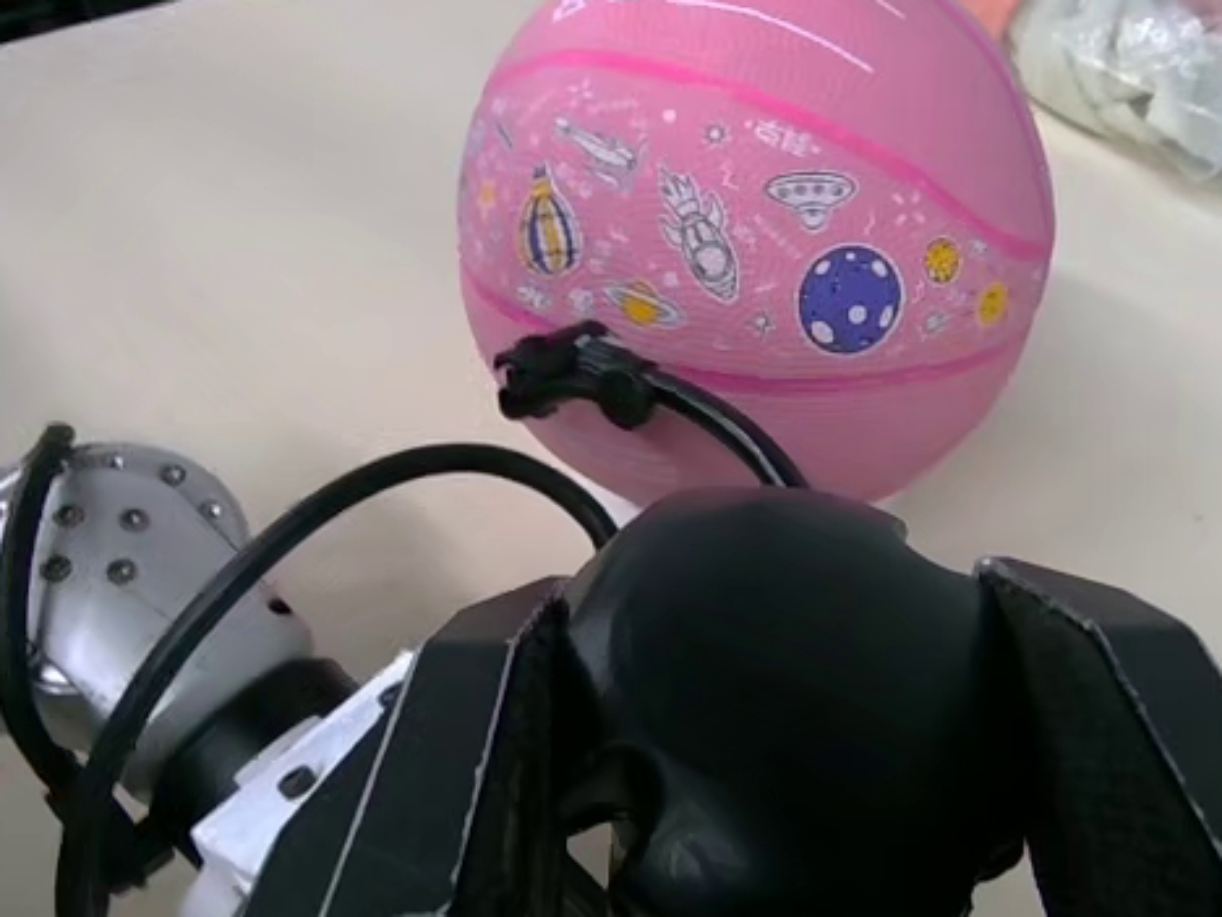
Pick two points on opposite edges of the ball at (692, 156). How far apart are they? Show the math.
Actual size ≈ 16.9 cm
Edge pixels: (491, 78), (1041, 291)
Apparent size = √((1041 − 491)² + (291 − 78)²) = 590 px
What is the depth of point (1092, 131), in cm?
54.1
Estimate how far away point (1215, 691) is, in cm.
6.7
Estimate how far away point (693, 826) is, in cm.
7.4
